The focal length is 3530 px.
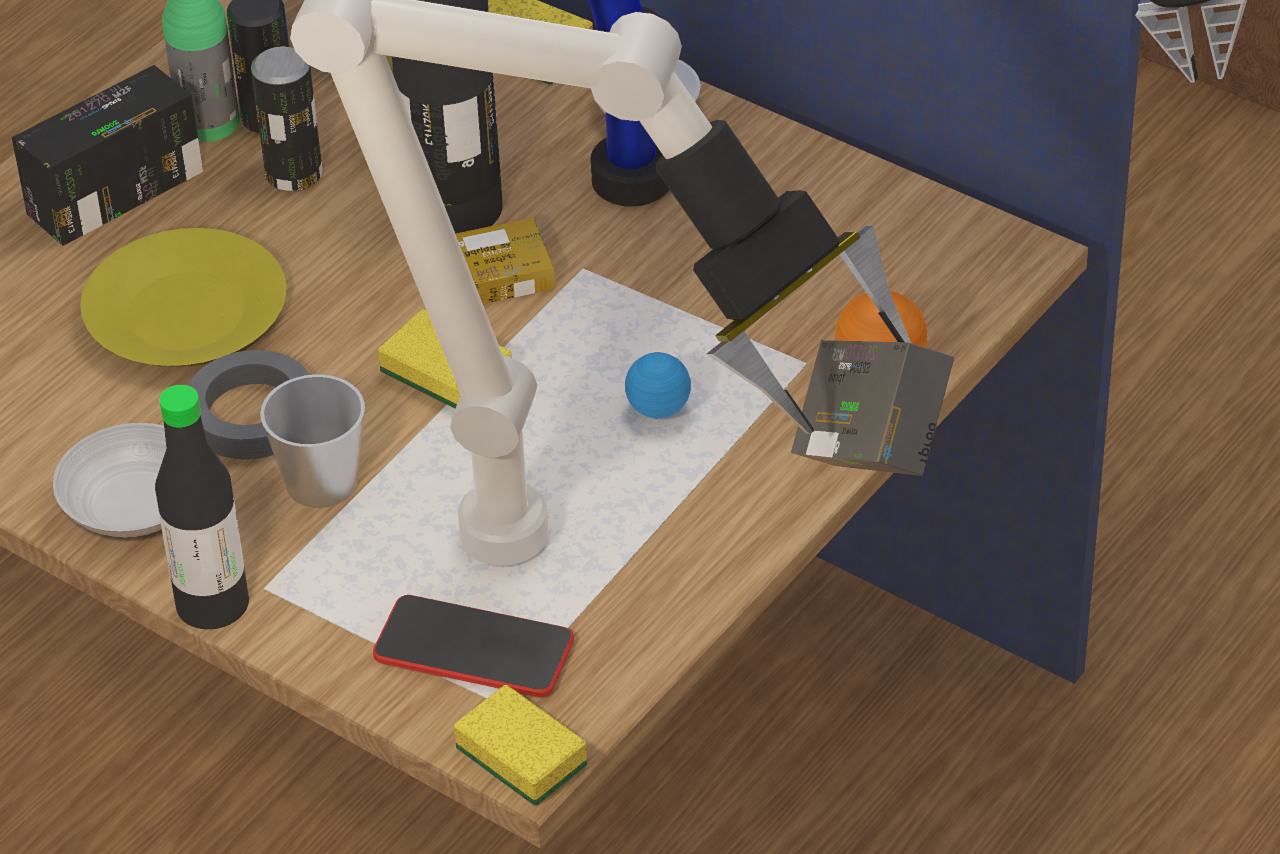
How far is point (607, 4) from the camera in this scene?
3.093m

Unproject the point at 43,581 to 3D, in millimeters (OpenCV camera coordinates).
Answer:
(-633, 164, 3753)

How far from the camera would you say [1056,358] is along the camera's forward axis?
3331 mm

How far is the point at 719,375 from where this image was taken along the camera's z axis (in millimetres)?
3064

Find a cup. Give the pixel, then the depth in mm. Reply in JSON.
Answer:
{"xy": [316, 437], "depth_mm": 2991}

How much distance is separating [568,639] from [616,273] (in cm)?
45.3

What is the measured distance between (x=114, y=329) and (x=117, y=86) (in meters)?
0.253

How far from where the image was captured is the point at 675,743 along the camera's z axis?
140.40 inches

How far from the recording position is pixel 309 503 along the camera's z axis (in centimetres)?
296.1

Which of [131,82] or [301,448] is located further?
[131,82]

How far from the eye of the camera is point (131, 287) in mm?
3160

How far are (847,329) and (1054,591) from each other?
0.624 meters

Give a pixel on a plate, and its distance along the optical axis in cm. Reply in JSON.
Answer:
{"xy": [183, 296], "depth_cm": 315.4}

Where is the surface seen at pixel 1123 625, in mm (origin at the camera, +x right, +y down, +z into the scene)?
(501, 206, 3664)

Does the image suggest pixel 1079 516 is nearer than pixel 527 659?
No

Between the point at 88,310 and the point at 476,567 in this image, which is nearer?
the point at 476,567

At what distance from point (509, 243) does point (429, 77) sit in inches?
6.90

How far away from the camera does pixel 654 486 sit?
296.9 centimetres

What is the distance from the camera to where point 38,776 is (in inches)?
140.10
